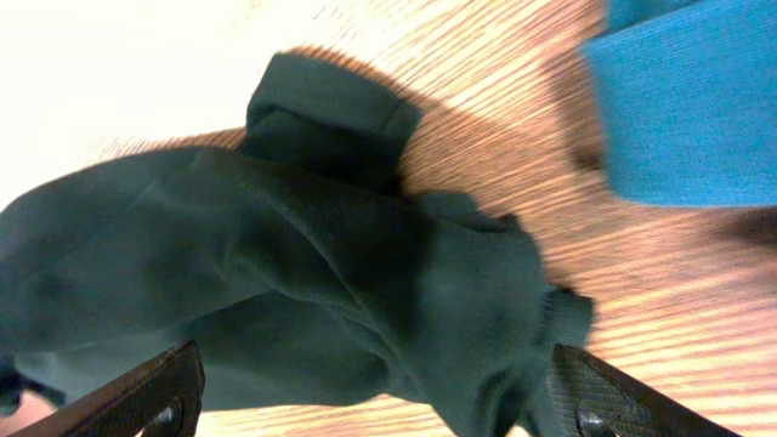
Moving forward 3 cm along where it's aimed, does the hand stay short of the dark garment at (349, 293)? Yes.
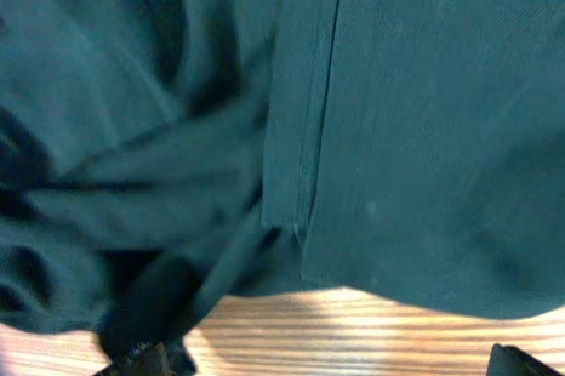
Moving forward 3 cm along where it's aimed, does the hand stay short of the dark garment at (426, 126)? Yes.
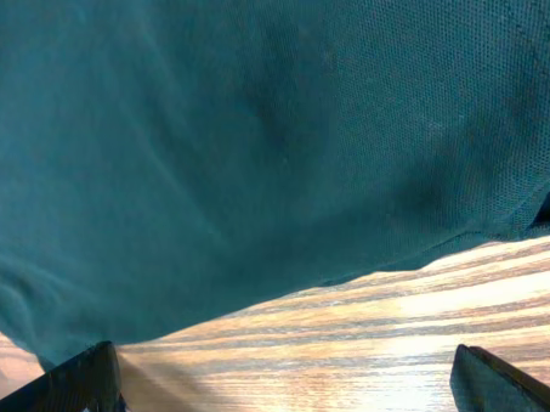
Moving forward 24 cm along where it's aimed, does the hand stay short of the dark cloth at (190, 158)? No.
